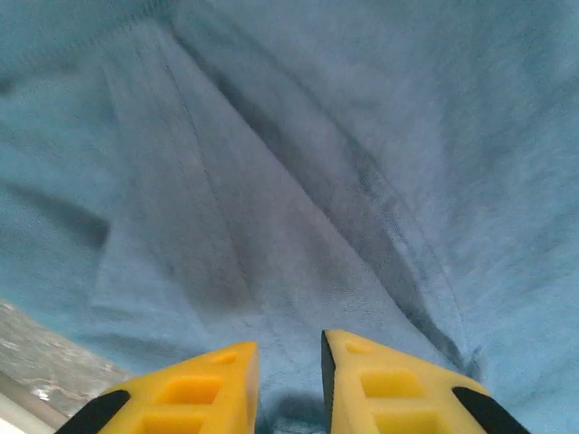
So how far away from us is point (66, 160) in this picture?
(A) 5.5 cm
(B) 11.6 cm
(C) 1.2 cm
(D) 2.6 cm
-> B
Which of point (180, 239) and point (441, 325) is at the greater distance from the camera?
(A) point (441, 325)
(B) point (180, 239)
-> A
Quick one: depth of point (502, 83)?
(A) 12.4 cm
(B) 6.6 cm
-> A
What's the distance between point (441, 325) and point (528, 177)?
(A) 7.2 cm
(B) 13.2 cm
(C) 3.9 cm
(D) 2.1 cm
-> A
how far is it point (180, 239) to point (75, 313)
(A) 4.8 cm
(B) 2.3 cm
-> A
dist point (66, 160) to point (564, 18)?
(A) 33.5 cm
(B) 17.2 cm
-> B
